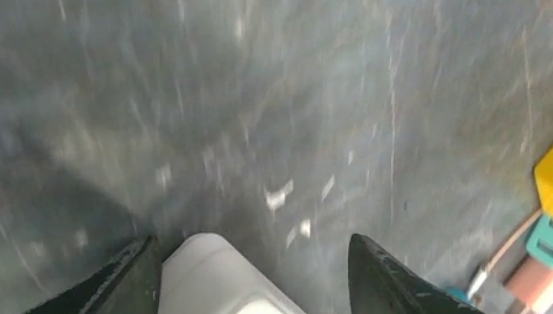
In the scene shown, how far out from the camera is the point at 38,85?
0.107 metres

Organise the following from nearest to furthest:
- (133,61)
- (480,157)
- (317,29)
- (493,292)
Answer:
(133,61)
(317,29)
(480,157)
(493,292)

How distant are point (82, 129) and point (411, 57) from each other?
109 mm

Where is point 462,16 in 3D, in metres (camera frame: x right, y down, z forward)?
(0.062, -0.047, 0.184)

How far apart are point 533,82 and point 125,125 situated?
0.636 ft

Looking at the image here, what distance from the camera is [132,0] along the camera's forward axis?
0.360 feet

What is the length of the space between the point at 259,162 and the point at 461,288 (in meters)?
0.225

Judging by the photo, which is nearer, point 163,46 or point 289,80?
point 163,46

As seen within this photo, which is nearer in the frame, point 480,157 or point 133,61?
point 133,61

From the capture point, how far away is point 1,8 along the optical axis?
3.76 inches

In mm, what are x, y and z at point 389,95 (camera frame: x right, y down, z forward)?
(38, -20, 182)

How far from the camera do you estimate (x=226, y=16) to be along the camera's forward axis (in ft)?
0.414

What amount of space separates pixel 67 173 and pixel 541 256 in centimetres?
32.8

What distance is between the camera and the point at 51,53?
105 millimetres

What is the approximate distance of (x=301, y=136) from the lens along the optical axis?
0.165 meters

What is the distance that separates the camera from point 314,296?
0.733 ft

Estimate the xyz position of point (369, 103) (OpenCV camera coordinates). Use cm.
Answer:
(3.0, -1.7, 17.7)

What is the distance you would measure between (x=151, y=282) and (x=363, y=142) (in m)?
0.091

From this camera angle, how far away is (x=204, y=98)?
5.29 inches

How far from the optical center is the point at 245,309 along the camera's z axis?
0.134 m

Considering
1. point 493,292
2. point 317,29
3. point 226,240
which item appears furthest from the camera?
point 493,292

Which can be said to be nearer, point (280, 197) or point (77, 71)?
point (77, 71)

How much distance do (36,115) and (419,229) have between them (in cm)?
18.8
